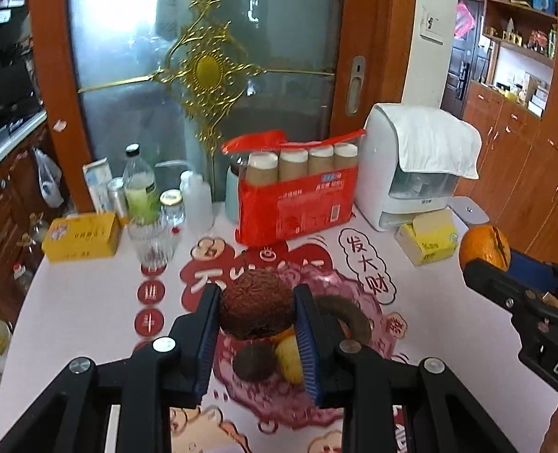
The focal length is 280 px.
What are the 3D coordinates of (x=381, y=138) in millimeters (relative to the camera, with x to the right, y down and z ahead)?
(223, -186, 559)

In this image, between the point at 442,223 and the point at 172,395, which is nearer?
the point at 172,395

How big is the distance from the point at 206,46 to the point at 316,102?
29.3 centimetres

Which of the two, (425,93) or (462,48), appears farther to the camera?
(462,48)

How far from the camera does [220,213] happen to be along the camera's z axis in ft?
2.242

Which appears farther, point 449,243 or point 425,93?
point 425,93

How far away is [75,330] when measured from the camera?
1.290 ft

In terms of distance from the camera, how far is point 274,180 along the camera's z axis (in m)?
0.523

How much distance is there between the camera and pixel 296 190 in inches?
21.68

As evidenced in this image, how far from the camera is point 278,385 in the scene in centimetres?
38.0

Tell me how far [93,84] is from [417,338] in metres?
0.848

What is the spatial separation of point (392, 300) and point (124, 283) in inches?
21.05

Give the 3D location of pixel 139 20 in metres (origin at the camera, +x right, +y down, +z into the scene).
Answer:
(-0.276, -0.428, 0.417)

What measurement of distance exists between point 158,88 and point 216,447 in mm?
681

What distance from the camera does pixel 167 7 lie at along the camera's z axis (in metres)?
0.416

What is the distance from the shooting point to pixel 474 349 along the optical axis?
43.0 cm

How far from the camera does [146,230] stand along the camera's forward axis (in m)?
0.571
